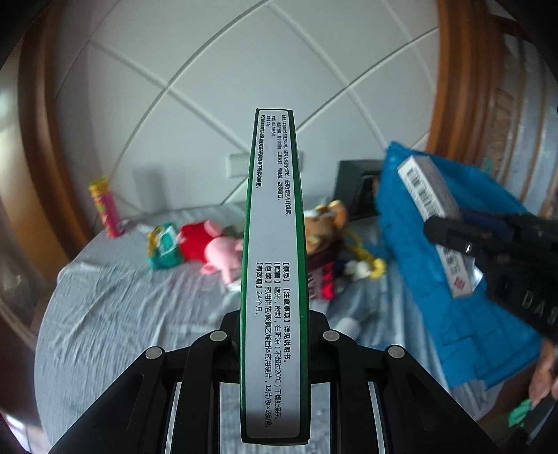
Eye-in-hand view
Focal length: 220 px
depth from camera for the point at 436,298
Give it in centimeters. 31.6
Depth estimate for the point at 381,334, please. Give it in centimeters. 38.0
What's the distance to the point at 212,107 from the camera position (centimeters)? 55.7
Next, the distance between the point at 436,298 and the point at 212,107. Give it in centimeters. 76.1
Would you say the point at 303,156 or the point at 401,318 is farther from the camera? point at 303,156
